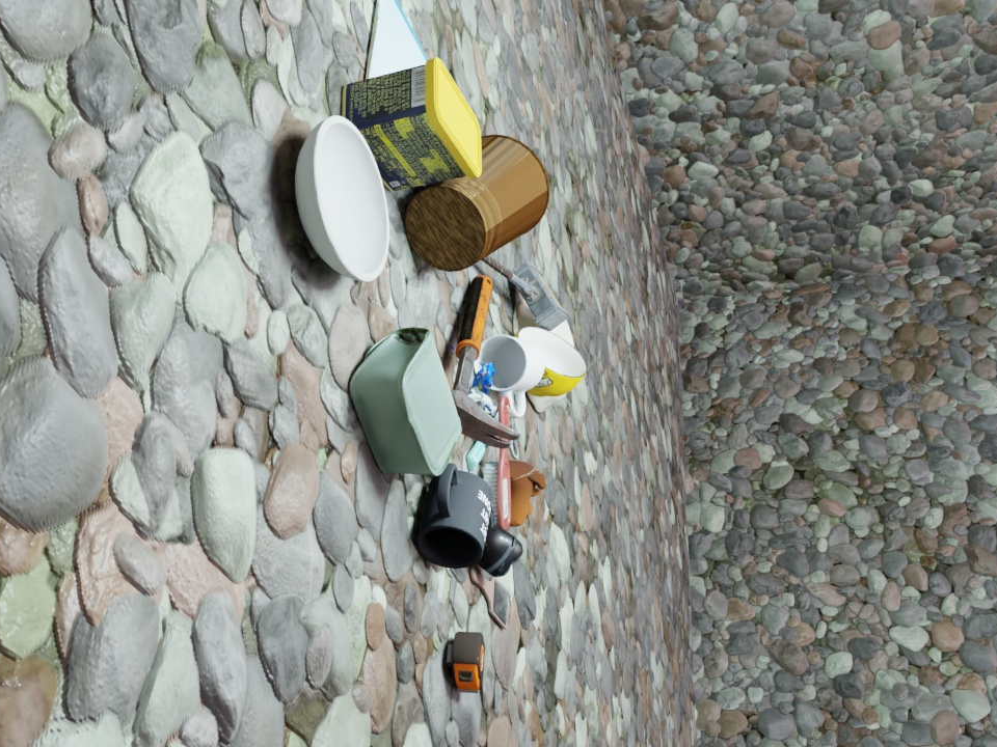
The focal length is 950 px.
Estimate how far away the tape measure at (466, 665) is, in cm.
104.1
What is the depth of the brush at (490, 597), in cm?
118.8
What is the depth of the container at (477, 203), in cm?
112.8
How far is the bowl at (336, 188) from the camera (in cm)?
86.6
